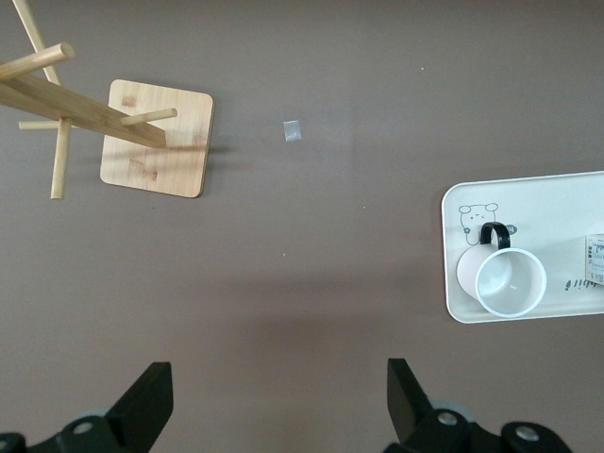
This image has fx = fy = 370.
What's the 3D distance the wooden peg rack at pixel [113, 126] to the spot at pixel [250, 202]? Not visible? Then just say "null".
0.220 m
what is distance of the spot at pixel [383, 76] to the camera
0.551 m
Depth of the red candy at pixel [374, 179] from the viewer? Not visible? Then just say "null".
null
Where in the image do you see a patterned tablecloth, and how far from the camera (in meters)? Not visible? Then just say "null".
null
